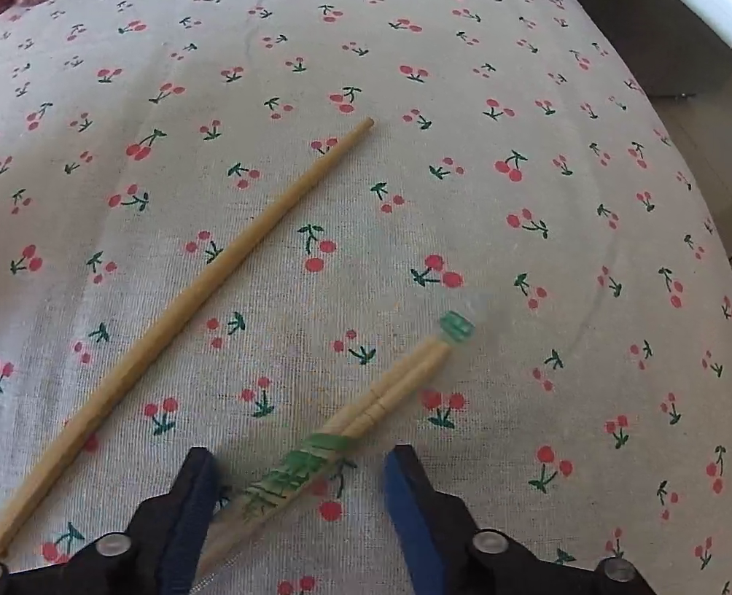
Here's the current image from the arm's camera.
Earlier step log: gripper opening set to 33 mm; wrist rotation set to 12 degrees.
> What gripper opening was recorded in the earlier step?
33 mm
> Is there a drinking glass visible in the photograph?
No, there is no drinking glass visible in the photograph.
> How far does the point at (234, 518) sit from the point at (236, 141)?
0.134 m
> distance from camera to the point at (654, 321)?
0.153 m
> Depth order question: does the point at (234, 518) come after the point at (480, 373) going away from the camera?
No
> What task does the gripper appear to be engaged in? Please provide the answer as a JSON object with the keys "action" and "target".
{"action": "reaching to grasp", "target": "wrapped wooden sticks"}
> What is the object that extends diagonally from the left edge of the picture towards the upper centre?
It is a single wooden chopstick.
